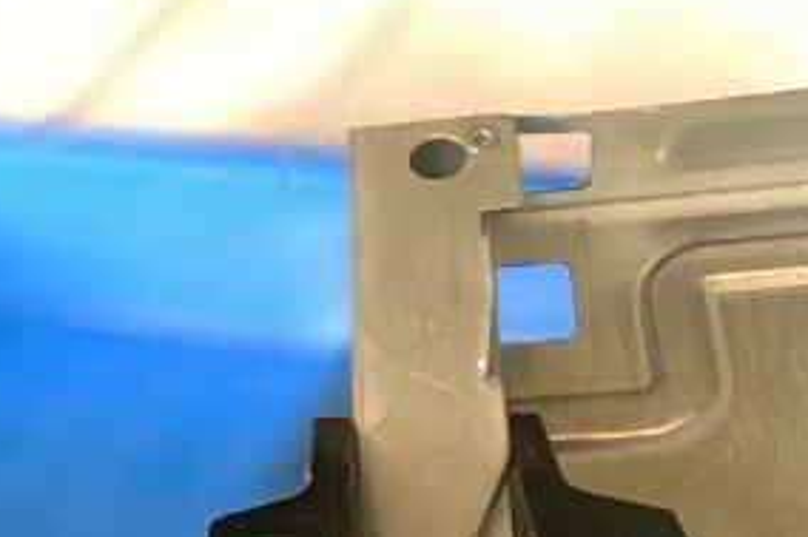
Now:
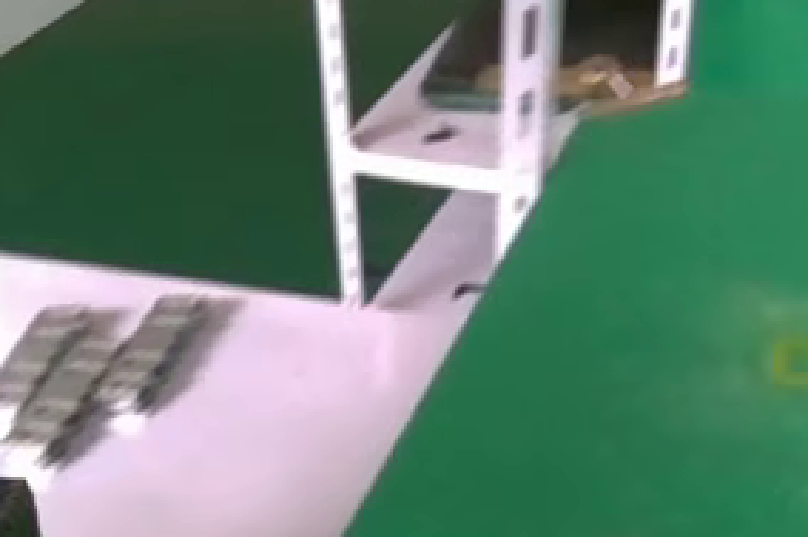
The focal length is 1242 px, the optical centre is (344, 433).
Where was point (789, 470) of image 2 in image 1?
out of view
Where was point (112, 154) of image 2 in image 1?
hidden
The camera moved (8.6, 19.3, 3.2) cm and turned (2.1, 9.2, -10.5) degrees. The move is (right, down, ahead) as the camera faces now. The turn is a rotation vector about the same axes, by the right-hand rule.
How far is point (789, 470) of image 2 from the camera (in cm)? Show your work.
Match in image 1: out of view, so can't triangulate
Depth by eye: about 50.1 cm
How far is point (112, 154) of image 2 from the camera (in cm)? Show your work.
Match in image 1: hidden, so can't triangulate
Depth by eye: about 247.7 cm
